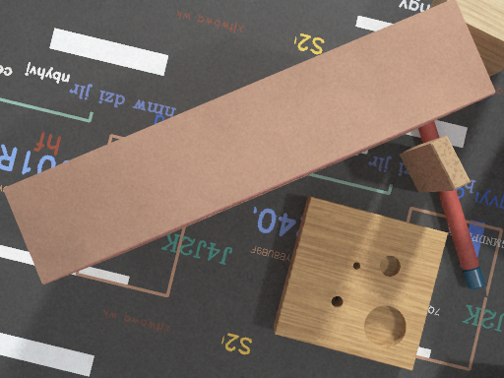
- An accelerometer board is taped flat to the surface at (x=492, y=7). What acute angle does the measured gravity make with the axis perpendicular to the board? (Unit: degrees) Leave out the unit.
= 0
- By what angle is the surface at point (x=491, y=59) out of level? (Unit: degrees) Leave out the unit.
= 90
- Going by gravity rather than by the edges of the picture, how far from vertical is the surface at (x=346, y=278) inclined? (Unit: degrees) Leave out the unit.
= 90
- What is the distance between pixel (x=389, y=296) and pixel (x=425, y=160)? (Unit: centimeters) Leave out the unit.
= 8
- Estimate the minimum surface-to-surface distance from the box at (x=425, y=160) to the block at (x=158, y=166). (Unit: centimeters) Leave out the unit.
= 1
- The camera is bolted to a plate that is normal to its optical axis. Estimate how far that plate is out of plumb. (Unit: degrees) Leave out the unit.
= 89
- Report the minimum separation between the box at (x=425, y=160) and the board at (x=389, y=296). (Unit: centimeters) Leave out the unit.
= 2
